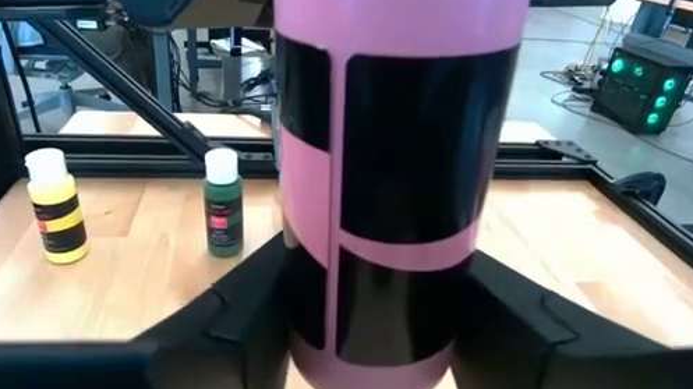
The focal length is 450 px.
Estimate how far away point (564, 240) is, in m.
0.492
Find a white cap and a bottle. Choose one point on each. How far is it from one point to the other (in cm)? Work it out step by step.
White cap: at (221, 158), depth: about 38.4 cm
Bottle: at (50, 186), depth: about 36.0 cm
Gap across the image: about 13.3 cm
Depth gap = 38.4 - 36.0 = 2.4 cm
Distance = sqrt(gap across the image^2 + depth gap^2) = sqrt(13.3^2 + 2.4^2) = 13.5 cm
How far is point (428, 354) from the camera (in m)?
0.081
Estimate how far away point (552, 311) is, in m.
0.067
